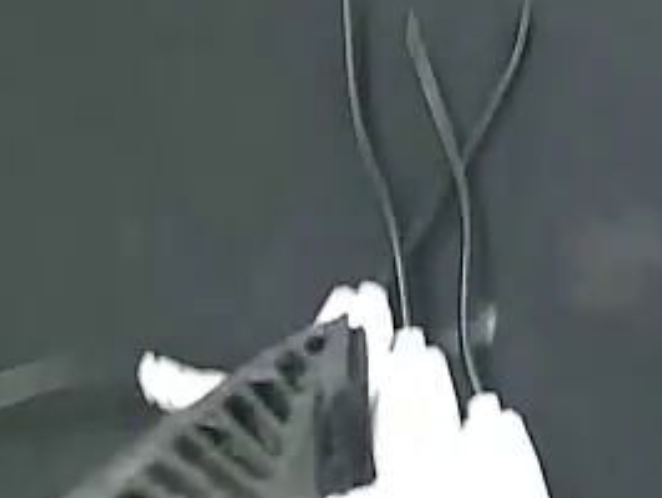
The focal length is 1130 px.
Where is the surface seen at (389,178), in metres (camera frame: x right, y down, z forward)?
(0.018, -0.022, 0.353)

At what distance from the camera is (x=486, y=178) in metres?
0.357

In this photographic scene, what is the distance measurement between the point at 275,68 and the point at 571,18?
10.5 cm

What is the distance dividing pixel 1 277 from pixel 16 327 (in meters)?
0.015

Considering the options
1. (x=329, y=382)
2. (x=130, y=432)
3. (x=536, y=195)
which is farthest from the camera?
(x=536, y=195)

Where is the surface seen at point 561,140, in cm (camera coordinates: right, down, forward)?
(7.5, -3.5, 36.4)

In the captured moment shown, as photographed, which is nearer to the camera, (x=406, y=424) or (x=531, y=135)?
(x=406, y=424)

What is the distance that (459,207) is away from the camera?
0.352 meters

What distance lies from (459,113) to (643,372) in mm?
100

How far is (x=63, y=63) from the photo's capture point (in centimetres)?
34.9

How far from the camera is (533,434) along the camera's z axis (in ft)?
1.095

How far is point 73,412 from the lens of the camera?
0.320m

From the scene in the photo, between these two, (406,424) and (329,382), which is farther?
(406,424)

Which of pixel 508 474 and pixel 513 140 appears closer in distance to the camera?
pixel 508 474

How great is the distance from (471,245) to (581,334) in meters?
0.043

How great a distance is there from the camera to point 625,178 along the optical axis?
14.30 inches

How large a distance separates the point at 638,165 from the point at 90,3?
18.2 cm

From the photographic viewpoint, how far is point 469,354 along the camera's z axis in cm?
33.7

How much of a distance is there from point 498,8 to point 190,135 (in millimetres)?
114

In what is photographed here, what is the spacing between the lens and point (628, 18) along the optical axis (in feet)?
1.256

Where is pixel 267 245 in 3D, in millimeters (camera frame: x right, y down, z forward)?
(-19, -1, 341)

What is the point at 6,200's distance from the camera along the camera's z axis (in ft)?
1.098

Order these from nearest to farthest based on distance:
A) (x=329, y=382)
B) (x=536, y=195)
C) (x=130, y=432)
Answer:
(x=329, y=382) < (x=130, y=432) < (x=536, y=195)
